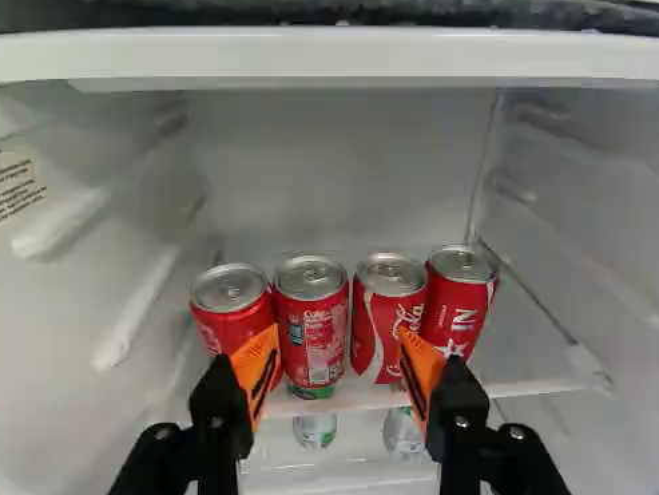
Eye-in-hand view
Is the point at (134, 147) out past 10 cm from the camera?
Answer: yes
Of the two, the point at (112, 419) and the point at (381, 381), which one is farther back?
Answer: I think the point at (381, 381).
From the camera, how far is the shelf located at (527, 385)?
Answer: I'd say 26.2 cm.
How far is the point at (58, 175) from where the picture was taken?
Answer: 18.0 cm from the camera.
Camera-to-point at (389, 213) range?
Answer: Close to 46.1 cm.
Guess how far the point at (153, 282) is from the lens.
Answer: Close to 26.4 cm.
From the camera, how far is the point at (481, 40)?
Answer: Close to 13.6 cm.
